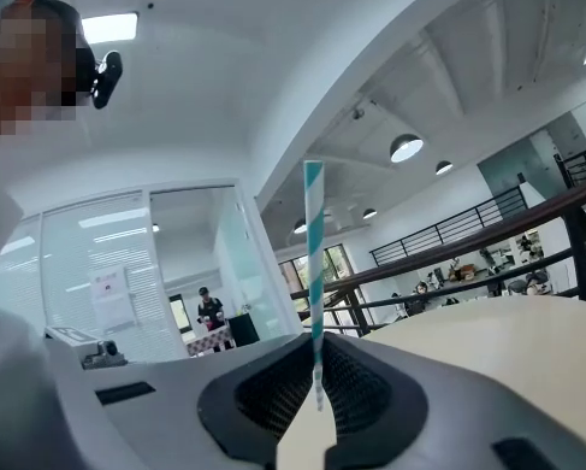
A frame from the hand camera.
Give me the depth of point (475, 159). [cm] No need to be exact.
Estimated at 364cm.
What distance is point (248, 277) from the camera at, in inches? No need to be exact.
Looks like 82in.
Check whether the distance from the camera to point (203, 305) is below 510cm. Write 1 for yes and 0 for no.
1
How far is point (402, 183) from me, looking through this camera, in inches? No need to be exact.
Its depth is about 220in.
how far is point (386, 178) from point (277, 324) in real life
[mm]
Close to 6273mm.
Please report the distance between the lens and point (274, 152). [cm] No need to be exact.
163cm or so.
